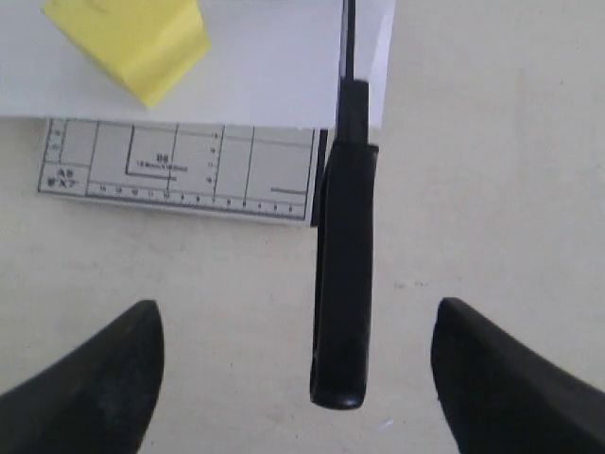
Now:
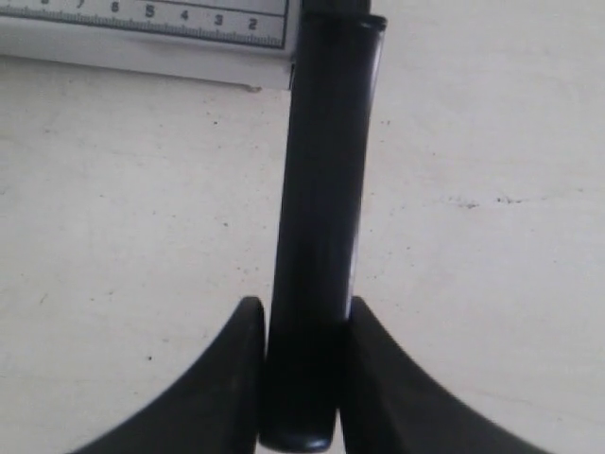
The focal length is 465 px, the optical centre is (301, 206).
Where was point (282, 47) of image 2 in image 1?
[303, 219]
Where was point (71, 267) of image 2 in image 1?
[194, 320]
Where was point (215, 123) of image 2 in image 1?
[268, 244]
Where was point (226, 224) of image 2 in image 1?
[273, 298]
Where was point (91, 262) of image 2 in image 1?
[204, 318]
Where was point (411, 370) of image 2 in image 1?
on the gripper
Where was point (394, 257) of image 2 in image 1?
hidden
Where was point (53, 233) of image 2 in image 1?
[185, 302]
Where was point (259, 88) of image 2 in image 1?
[291, 225]
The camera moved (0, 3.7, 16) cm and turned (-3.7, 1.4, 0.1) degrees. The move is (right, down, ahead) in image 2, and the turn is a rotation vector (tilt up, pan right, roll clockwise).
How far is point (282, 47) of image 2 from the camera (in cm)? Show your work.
Same point in image 1: (303, 219)
Lens distortion: small
With the camera's turn undone = (303, 219) rotated by (3.7, -1.4, -0.1) degrees = (292, 189)
Disparity in y = 189 - 47 = 142 px
Pixels from centre = 189 - 206 = -17 px
Depth = (focal length · move down - pixels from centre · move ahead) / disparity = (465 · 3.7 - (-17) · 16) / 142 = (1720.5 - (-272)) / 142 = 1992.5 / 142 = 14.0 cm
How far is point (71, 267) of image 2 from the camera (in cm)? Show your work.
Same point in image 1: (194, 320)
Lens distortion: small
With the camera's turn undone = (194, 320) rotated by (3.7, -1.4, -0.1) degrees = (184, 289)
Disparity in x = 184 - 71 = 113 px
Pixels from centre = 184 - 301 = -117 px
Depth = (focal length · move right - pixels from centre · move ahead) / disparity = (465 · 0 - (-117) · 16) / 113 = (0 - (-1872)) / 113 = 1872 / 113 = 16.6 cm
